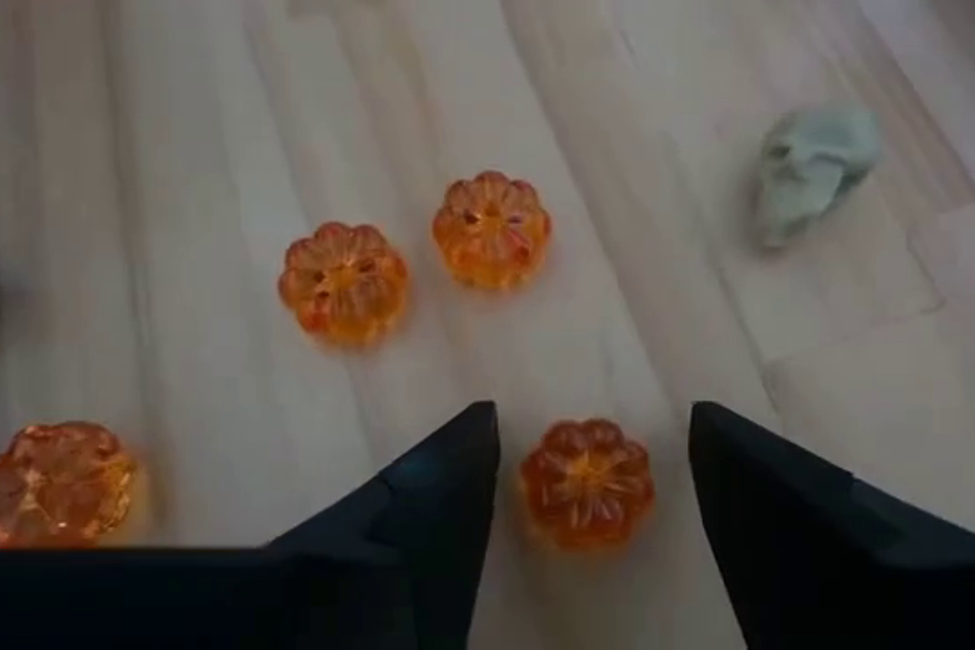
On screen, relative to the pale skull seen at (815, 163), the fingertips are lower.
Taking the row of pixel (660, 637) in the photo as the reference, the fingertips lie above it.
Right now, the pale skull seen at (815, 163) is 69 millimetres from the gripper tips.
